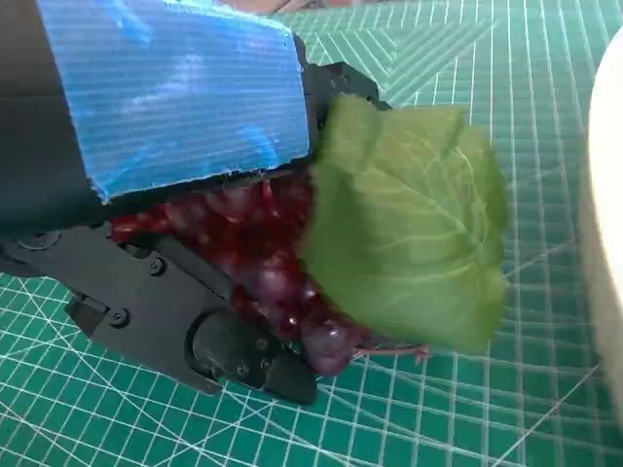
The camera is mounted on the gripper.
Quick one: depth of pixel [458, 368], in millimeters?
Roughly 127 millimeters
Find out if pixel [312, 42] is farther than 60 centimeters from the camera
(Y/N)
N
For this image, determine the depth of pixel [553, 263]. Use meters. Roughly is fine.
Roughly 0.15 meters
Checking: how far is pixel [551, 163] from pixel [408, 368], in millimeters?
Roughly 121 millimeters
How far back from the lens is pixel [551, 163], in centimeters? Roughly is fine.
Roughly 18 centimeters
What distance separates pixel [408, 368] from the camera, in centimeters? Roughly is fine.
Roughly 13 centimeters
